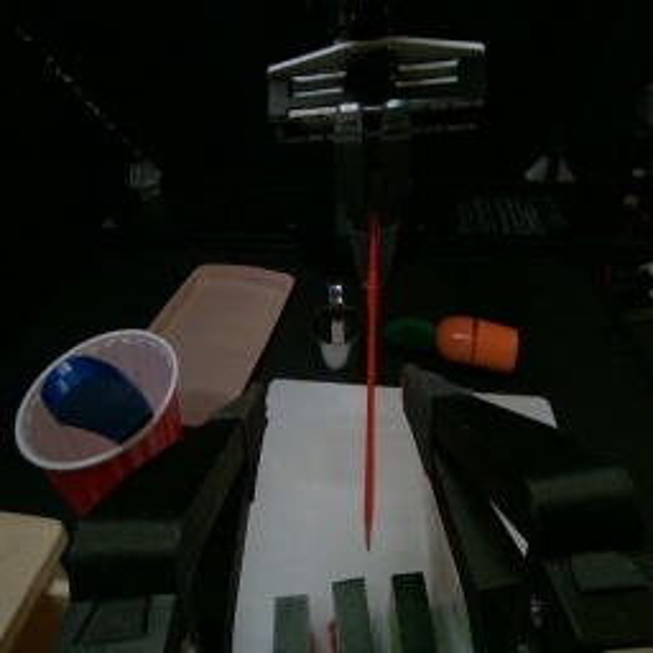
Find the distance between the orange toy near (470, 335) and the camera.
14.0 in

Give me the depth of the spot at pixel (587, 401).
12.7 in

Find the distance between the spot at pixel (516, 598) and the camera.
3.2 in

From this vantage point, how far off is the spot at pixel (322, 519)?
11.0 in

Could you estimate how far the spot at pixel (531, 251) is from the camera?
19.2 in

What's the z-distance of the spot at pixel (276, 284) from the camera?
18.8 in

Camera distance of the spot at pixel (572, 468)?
3.0 in

